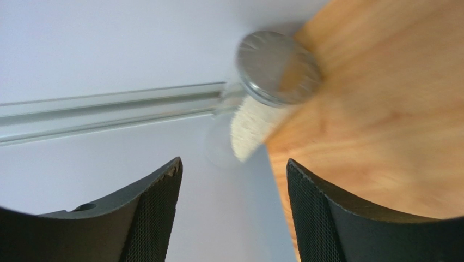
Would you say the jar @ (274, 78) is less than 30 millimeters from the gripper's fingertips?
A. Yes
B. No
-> B
